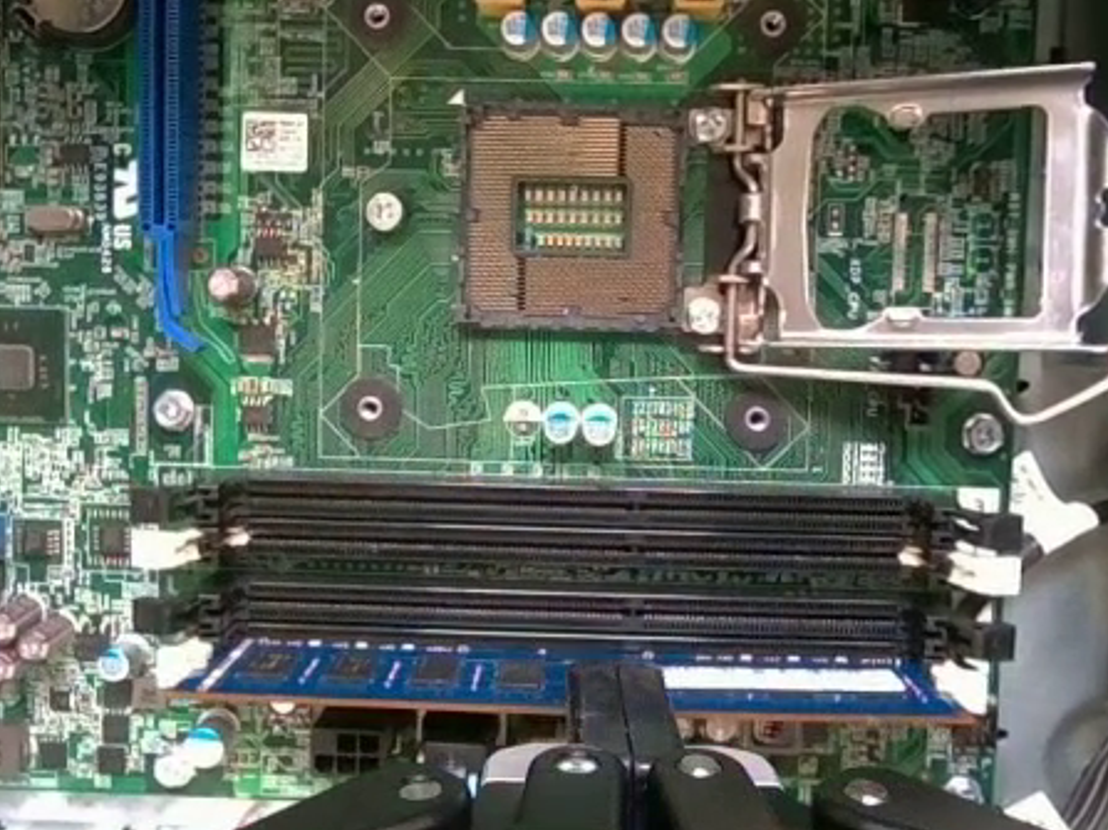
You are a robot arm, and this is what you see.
Guess how far the open processor socket is from the lens. In centimeters, please. Roughly is fine. Return JSON. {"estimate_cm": 19}
For my lab report, what is the width of the open processor socket in centimeters? Roughly is fine. Return JSON. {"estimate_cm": 4}
The ram — depth in centimeters? Roughly is fine. Return JSON. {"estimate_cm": 18}
From the camera, how far is the green motherboard in centimeters? Roughly is fine. Return JSON. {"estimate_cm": 19}
